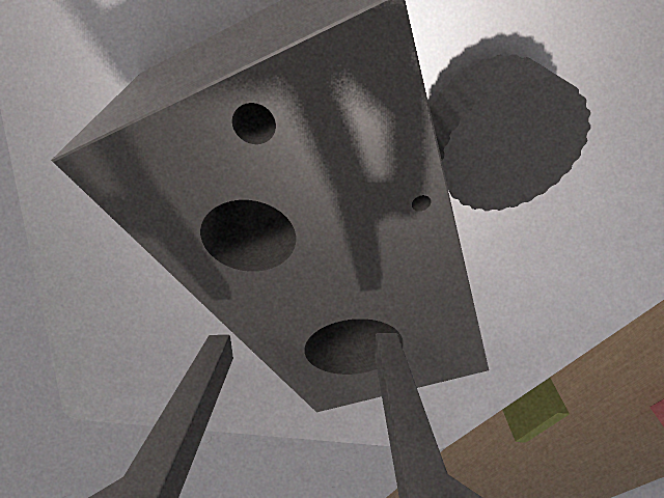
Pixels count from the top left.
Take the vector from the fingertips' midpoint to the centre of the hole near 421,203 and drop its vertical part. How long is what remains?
approximately 5.4 cm
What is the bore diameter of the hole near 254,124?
approximately 1.0 cm
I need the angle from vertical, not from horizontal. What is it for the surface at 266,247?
approximately 0°
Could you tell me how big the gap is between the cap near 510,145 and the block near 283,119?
approximately 0.5 cm
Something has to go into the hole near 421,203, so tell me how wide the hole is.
approximately 0.6 cm
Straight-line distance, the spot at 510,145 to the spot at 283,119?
approximately 9.9 cm
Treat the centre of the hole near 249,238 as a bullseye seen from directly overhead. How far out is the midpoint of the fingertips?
approximately 3.3 cm
